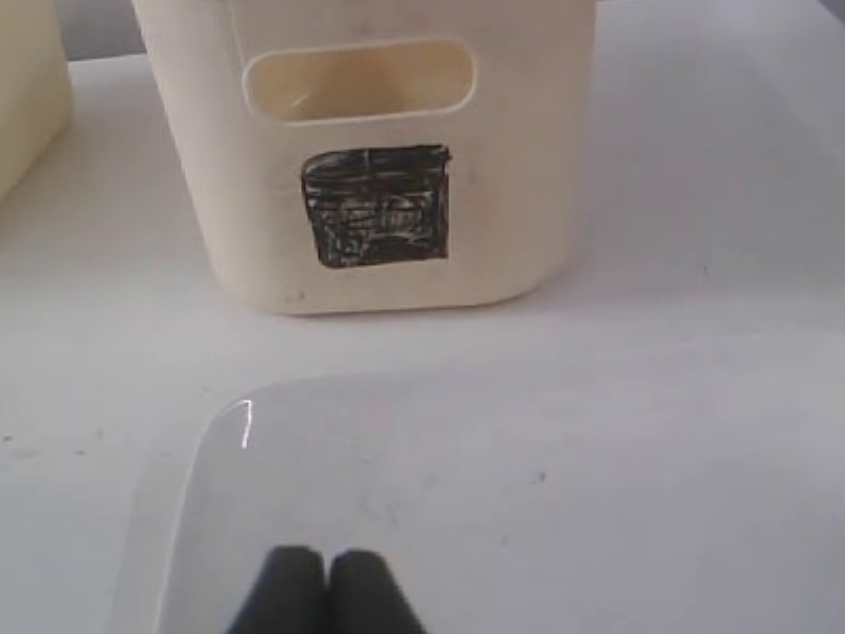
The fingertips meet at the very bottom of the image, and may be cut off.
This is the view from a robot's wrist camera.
- the plate at pixel (599, 552) L/R of the gripper: Right.
- fingertip approach distance the plate at pixel (599, 552): 18.2 centimeters.
